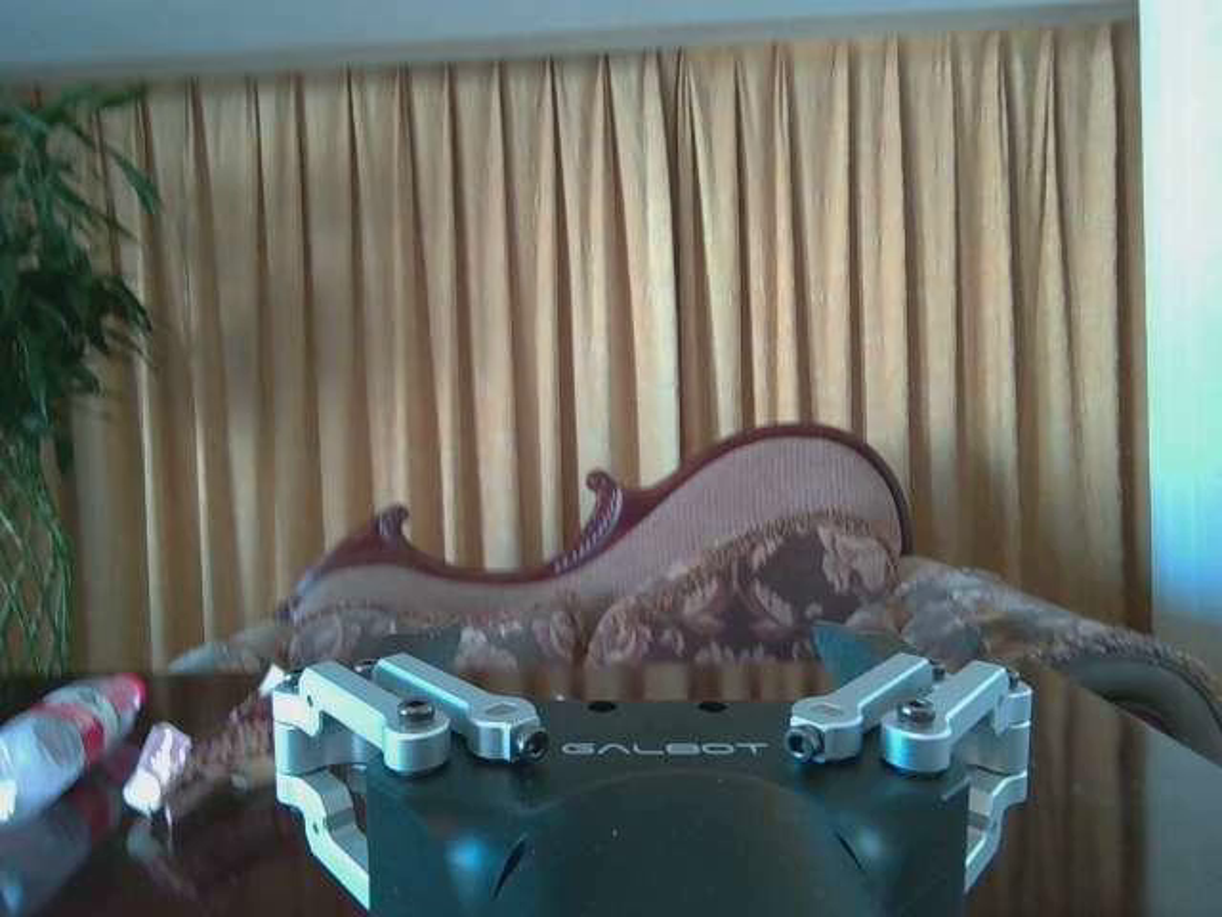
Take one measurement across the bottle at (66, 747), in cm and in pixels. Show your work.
True size ≈ 6.1 cm
Opposite edges: (36, 706), (83, 771)
Apparent size = √((83 - 36)² + (771 - 706)²) = 80 px
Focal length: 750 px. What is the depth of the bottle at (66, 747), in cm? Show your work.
Depth = focal length × true size / apparent size = 750 × 6.1 / 80 = 57.2 cm
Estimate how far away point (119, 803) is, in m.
0.536
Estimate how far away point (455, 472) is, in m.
2.566
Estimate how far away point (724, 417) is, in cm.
253.3
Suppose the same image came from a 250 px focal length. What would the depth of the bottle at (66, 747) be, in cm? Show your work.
Depth = focal length × true size / apparent size = 250 × 6.1 / 80 = 19.1 cm
